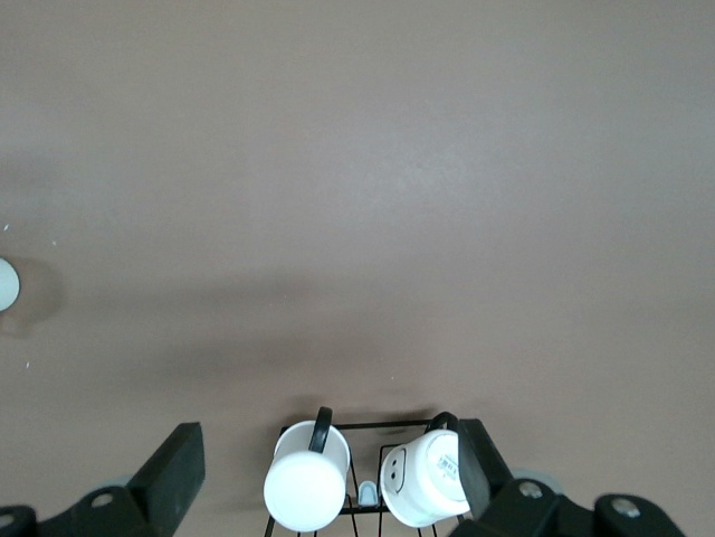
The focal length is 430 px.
lateral correction for the cup seen at (x=304, y=487): left
